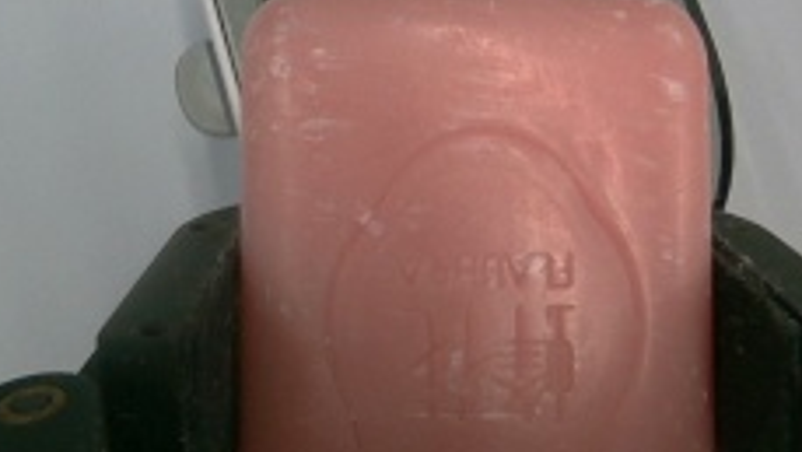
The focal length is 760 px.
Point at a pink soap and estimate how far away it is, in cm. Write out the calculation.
Position in the image: (474, 201)
Edges: (243, 315), (709, 315)
Size in the image = 709 - 243 = 466 px
Actual size: about 5.0 cm
Distance = focal length * actual size / size in the image = 760 * 5.0 / 466 = 8.2 cm
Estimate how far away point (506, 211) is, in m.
0.08
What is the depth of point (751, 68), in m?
0.19
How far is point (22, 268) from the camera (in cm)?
18.1
